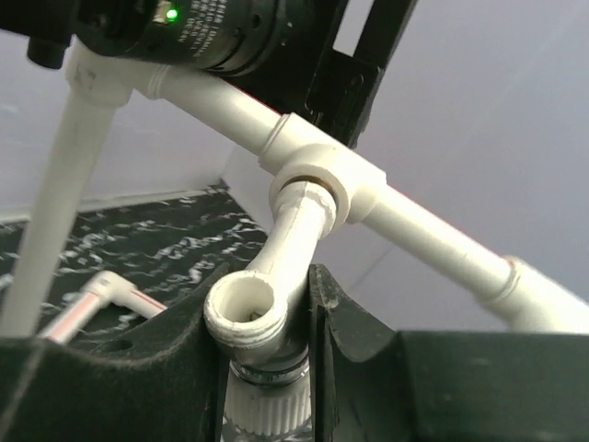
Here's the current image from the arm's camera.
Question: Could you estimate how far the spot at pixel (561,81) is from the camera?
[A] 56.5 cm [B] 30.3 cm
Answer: A

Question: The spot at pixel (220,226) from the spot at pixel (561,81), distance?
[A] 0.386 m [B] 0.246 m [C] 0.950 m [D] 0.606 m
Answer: D

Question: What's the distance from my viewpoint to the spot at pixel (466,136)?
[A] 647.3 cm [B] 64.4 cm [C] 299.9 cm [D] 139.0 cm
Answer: B

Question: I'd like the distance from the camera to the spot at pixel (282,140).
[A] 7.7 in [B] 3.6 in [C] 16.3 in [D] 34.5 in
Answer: A

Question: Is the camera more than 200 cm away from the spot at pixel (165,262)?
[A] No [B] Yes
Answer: A

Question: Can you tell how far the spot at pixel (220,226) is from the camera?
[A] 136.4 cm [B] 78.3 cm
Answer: B

